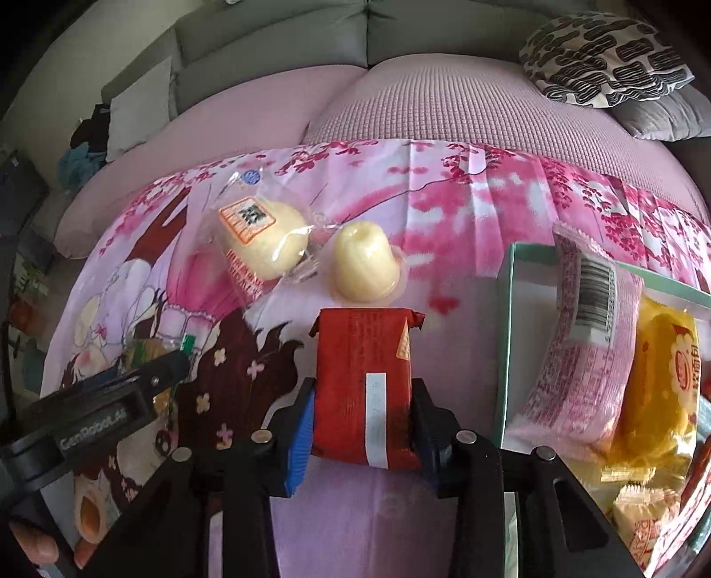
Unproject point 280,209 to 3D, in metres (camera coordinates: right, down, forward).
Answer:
(-0.048, -0.062, 0.150)

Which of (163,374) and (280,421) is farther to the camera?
(163,374)

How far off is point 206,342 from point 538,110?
1.443 ft

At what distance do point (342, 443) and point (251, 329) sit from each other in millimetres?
91

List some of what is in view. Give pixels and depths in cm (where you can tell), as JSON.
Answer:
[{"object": "wrapped yellow bun", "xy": [262, 242], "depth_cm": 13.9}, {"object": "patterned cushion", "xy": [600, 58]}, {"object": "red snack packet", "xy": [364, 377], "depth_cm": 10.8}, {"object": "yellow jelly cup", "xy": [362, 262], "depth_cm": 12.8}, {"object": "pink-covered sofa", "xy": [422, 102], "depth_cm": 26.3}, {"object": "teal-rimmed box", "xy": [505, 337], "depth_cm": 10.1}]

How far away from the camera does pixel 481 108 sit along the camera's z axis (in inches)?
9.39

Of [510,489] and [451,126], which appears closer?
[510,489]

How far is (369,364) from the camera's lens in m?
0.11

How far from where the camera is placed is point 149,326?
169 millimetres

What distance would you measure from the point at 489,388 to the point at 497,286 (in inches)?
2.29

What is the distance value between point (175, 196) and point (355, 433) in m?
0.33

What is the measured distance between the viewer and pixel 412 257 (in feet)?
0.52

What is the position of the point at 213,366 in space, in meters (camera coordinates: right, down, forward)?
(-0.090, 0.032, 0.148)

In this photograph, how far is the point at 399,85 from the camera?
0.993ft

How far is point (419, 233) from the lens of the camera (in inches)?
6.53

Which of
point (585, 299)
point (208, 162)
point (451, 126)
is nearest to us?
point (585, 299)

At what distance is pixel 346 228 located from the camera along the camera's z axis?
129mm

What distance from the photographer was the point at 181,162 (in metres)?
0.36
